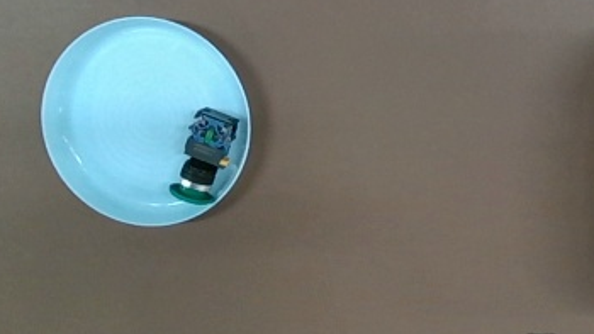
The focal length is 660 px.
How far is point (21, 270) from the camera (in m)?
0.61
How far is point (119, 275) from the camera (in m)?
0.61
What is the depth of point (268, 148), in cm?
58.6
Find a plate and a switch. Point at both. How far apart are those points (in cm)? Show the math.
Plate: at (107, 111), depth ≈ 58.6 cm
Switch: at (207, 153), depth ≈ 55.6 cm
Offset across the image ≈ 10.4 cm
Depth offset = 58.6 − 55.6 = 3.0 cm
Distance = √(offset across the image² + depth offset²) = √(10.4² + 3.0²) = 10.8 cm
